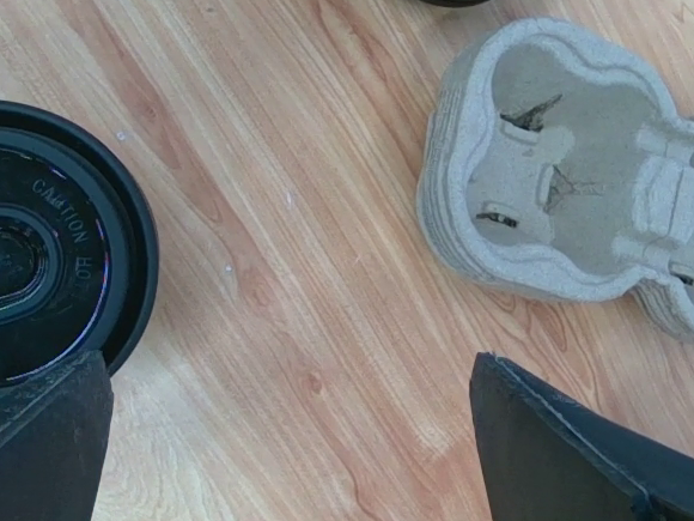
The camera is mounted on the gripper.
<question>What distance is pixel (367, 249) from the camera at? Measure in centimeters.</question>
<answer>around 34.9 cm</answer>
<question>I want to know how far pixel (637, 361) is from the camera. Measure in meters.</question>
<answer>around 0.410 m</answer>
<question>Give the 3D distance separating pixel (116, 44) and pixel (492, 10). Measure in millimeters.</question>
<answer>around 178 mm</answer>
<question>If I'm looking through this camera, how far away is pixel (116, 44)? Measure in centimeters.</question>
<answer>around 30.5 cm</answer>
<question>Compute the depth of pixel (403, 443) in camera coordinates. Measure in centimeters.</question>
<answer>around 35.7 cm</answer>
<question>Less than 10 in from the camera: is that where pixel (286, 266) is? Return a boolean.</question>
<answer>false</answer>
